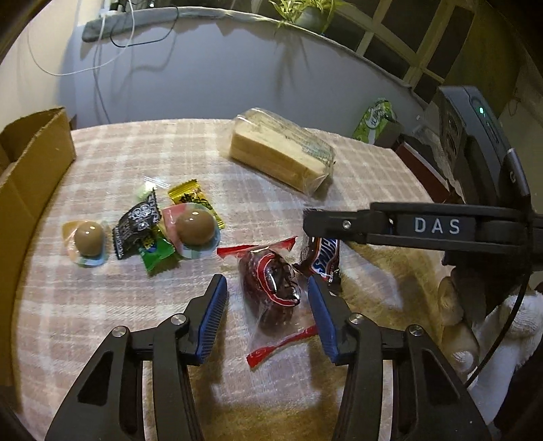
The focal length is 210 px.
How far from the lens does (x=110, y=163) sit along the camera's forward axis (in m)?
0.16

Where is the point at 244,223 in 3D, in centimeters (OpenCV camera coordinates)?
(-1.9, -0.2, 16.8)

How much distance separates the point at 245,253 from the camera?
12.6 centimetres

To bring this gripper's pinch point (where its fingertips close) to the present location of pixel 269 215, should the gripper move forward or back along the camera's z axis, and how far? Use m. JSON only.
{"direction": "forward", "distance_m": 0.050}

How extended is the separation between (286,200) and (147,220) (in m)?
0.13

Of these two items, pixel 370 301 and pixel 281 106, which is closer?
pixel 370 301

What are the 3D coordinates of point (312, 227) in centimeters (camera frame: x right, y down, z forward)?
(3.0, 0.1, 14.0)

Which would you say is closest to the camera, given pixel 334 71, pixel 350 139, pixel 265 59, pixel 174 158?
pixel 174 158

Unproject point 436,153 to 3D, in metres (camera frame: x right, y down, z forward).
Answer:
(0.997, -0.423, 0.876)

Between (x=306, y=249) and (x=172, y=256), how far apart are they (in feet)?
0.32

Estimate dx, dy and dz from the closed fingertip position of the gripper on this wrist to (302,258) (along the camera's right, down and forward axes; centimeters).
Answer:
(2.6, -1.0, 2.2)

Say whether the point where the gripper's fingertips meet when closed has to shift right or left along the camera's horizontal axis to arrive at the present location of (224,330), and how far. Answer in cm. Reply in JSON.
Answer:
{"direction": "left", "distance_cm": 2.6}

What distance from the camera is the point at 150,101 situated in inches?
19.73

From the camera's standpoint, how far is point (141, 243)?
12.4 centimetres

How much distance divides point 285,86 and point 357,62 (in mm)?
314

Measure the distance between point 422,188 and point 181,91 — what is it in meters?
0.70

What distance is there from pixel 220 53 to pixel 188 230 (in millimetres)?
615

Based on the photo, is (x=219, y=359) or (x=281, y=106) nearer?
(x=219, y=359)

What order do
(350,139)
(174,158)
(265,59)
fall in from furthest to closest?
(265,59), (350,139), (174,158)

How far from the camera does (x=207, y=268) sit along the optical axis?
0.14 m

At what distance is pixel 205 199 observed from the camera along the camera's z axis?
0.16 m

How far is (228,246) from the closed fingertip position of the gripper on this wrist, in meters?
0.04

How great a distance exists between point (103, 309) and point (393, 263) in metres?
0.26

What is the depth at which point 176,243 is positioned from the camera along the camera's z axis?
5.09 inches

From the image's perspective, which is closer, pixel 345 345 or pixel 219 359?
pixel 345 345

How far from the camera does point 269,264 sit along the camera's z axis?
113 mm

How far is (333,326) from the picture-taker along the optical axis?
72mm
